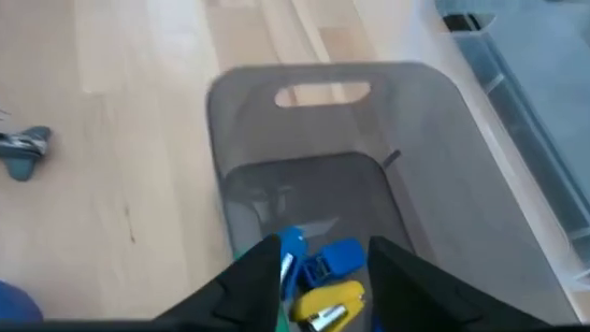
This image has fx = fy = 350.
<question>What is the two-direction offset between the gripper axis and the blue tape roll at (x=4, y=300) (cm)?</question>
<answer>left 14.0 cm; down 4.2 cm</answer>
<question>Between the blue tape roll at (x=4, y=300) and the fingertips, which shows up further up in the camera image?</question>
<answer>the fingertips</answer>
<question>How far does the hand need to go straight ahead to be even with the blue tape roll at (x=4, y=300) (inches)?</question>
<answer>1.2 in</answer>
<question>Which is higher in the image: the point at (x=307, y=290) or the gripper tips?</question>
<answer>the gripper tips</answer>
